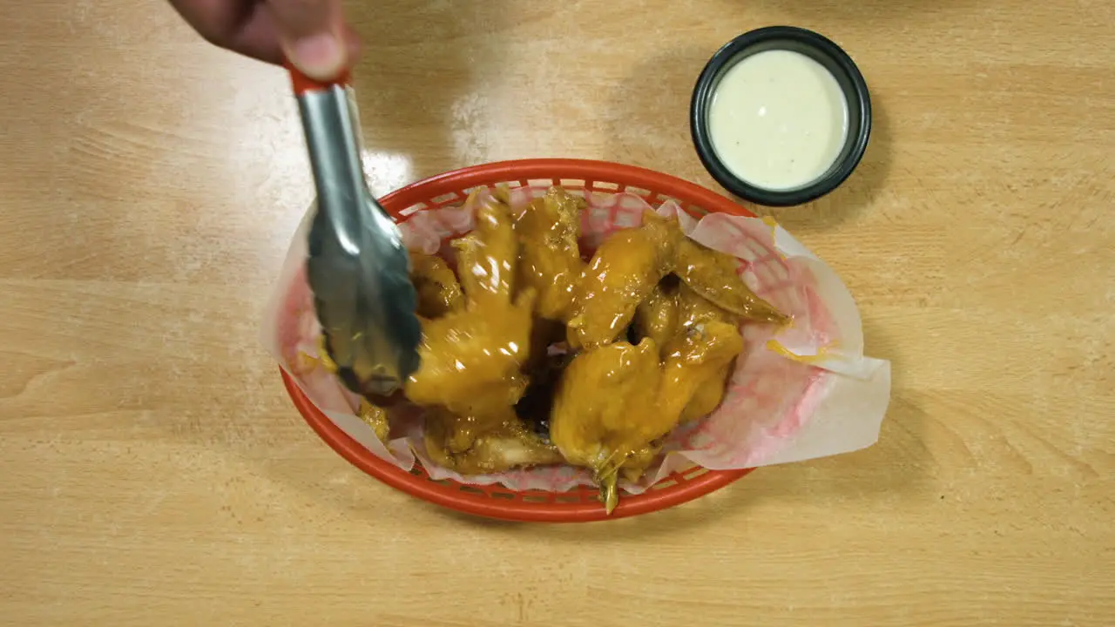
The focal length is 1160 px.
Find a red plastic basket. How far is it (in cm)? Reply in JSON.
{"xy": [496, 493], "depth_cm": 51.7}
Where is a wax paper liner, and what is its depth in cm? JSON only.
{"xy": [761, 392], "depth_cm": 50.8}
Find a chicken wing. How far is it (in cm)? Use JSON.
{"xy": [478, 329], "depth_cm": 46.3}
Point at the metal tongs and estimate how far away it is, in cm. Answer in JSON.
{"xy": [354, 251], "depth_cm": 43.6}
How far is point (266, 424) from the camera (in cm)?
53.6
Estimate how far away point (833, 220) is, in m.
0.53
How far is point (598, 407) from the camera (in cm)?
46.8
